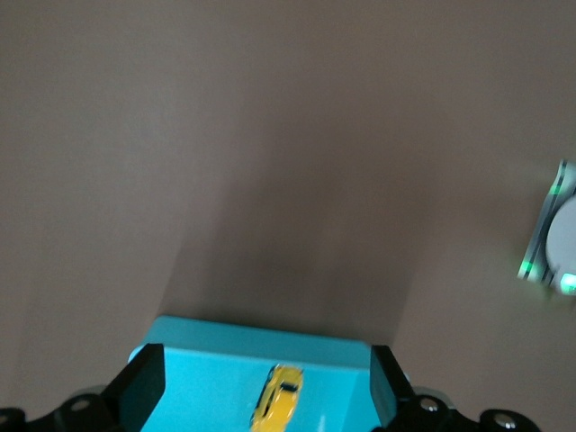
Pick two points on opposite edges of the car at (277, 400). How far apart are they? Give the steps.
Real span ~ 4.9 cm
Edge pixels: (261, 394), (295, 408)
Apparent span = sqrt((295 - 261)**2 + (408 - 394)**2) = 37 px
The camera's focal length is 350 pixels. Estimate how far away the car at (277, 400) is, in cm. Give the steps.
Distance from the camera = focal length * real span / apparent span = 350 * 4.9 / 37 = 46.4 cm
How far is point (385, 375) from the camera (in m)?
0.123
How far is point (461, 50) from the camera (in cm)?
48.5
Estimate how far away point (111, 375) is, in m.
0.435
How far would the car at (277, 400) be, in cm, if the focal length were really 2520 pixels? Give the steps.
Distance from the camera = focal length * real span / apparent span = 2520 * 4.9 / 37 = 333.7 cm
